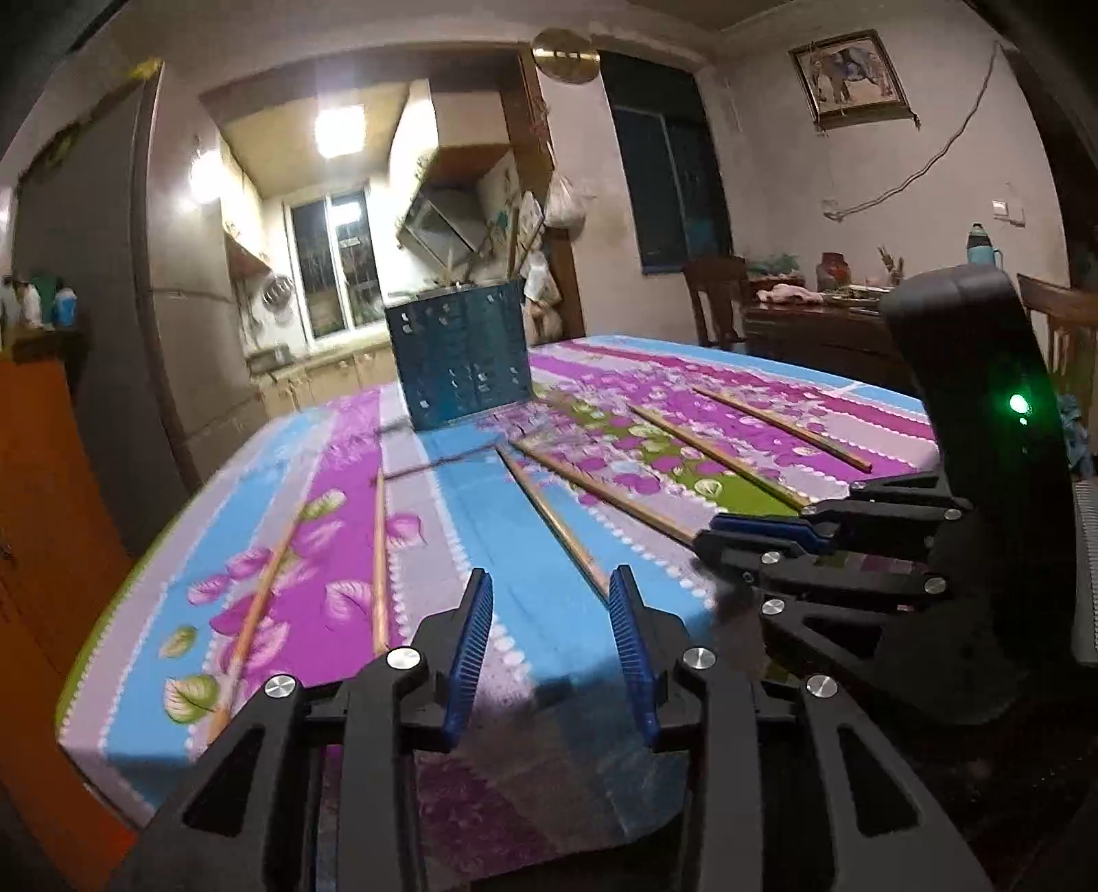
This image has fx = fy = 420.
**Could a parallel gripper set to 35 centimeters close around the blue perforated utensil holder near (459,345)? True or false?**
True.

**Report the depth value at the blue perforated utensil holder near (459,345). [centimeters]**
42.4 centimeters.

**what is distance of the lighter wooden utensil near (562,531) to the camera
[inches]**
8.6 inches.

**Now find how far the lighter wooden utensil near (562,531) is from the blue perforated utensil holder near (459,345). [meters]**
0.280 meters.

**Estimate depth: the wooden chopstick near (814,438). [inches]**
10.6 inches.

